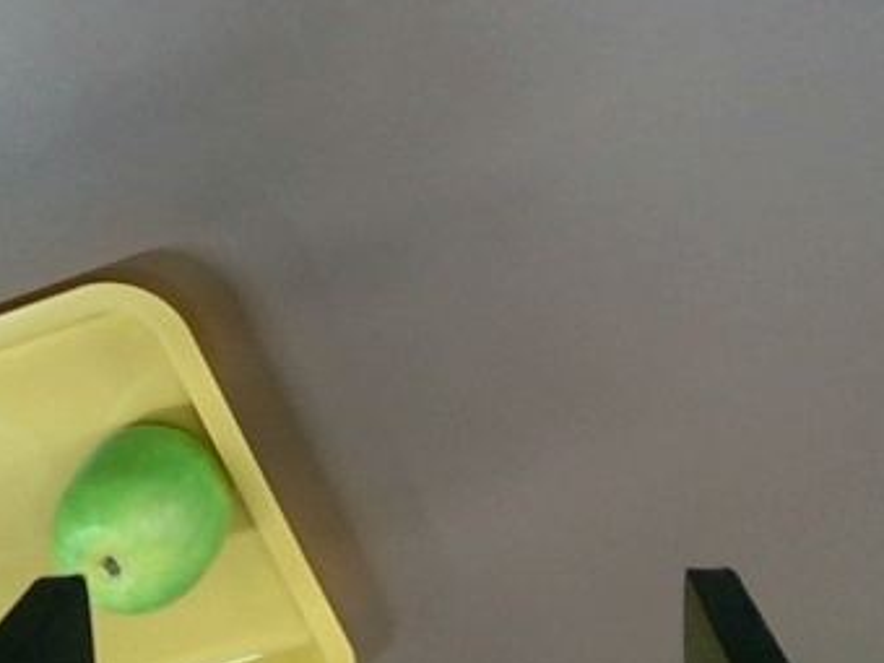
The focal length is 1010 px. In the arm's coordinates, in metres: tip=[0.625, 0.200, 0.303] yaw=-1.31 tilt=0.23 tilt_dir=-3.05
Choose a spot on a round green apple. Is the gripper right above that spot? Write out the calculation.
Round green apple: pixel (141, 526)
Going straight down, the gripper lands at: (451, 128)
Error right in the image ≈ -0.135 m
Error up in the image ≈ -0.163 m
Image right, in the arm's axes = (cos(yaw), sin(yaw)) = (cos(-1.31), sin(-1.31)) = (0.258, -0.966)
Image up, in the arm's axes = (-sin(yaw), cos(yaw)) = (0.966, 0.258)
Move = error right × image right + error up × image up = -0.135 × (0.258, -0.966) + (-0.163) × (0.966, 0.258) = (-0.192, 0.088) m
Goal = tip + move = (0.625, 0.200) + (-0.192, 0.088) = (0.433, 0.288) m
Distance to move = √((-0.192)² + 0.088²) = 0.211 m
Lined up (within 0.02 m)? 0.211 ≥ 0.02, so no
